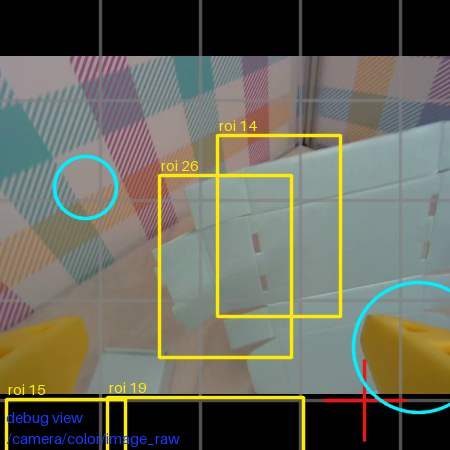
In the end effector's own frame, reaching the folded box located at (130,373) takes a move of 13 cm to the left, 29 cm down and 19 cm forward.
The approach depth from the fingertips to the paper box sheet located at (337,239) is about 13 cm.
